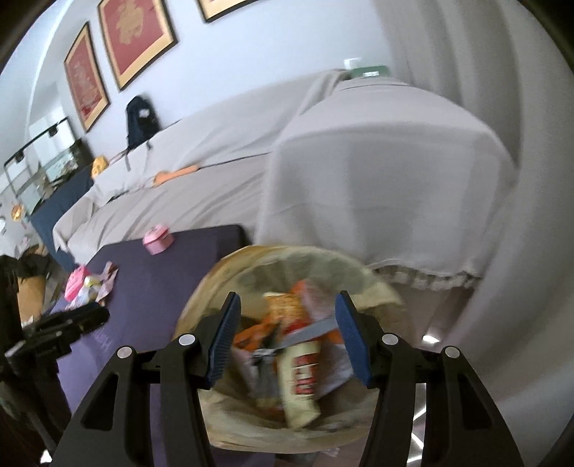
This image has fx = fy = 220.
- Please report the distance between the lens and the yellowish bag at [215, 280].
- In camera coordinates, the yellowish bag at [215, 280] has a depth of 0.252 m.
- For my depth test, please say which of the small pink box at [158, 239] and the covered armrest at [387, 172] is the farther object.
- When the small pink box at [158, 239] and the covered armrest at [387, 172] are compared by camera distance, the farther is the small pink box.
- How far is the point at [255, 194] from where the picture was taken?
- In camera coordinates, the point at [255, 194] has a depth of 0.557 m.
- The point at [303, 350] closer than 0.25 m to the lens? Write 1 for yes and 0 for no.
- 1
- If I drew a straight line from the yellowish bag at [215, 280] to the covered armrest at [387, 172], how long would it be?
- From the yellowish bag at [215, 280] to the covered armrest at [387, 172] it is 0.232 m.
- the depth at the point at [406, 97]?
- Along the camera's viewing axis, the point at [406, 97] is 0.242 m out.
